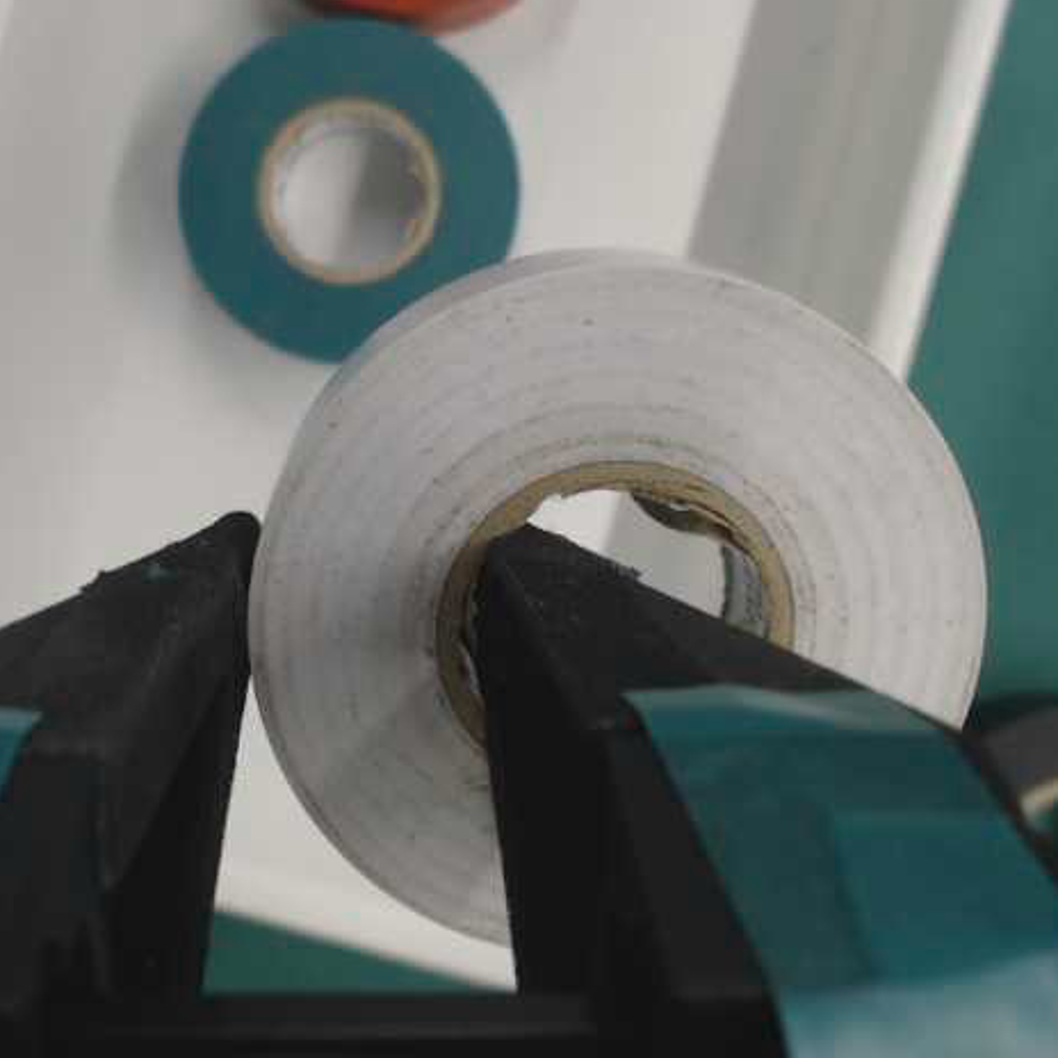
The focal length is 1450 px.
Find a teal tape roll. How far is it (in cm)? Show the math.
Location: (318, 78)
Opposite edges: (197, 266), (481, 89)
Size in the image = √((481 - 197)² + (266 - 89)²) = 335 px
Real size ≈ 7.0 cm
Distance from the camera = focal length × real size / size in the image = 1450 × 7.0 / 335 = 30.3 cm
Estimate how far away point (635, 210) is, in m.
0.32
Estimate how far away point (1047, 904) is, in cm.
7.8
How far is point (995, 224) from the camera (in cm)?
32.0
